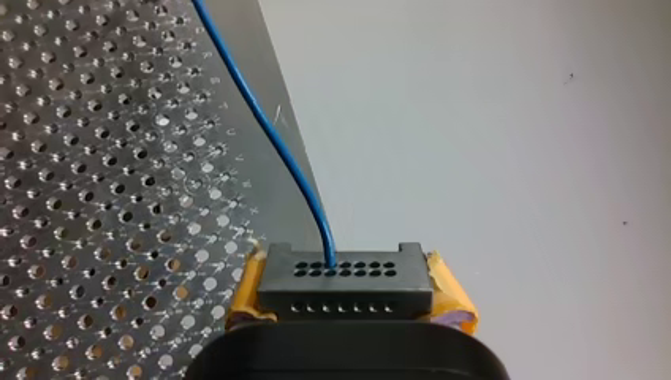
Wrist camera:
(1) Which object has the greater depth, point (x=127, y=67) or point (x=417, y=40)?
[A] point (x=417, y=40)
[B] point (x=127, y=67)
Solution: A
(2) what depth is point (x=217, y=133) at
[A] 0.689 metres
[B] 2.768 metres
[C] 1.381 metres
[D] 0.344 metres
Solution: D
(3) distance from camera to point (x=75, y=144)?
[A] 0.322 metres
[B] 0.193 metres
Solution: A
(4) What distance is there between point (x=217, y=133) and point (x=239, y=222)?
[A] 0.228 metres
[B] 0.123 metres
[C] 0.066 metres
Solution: C
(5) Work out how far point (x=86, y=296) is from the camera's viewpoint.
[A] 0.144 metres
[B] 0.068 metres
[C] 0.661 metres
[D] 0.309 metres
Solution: D
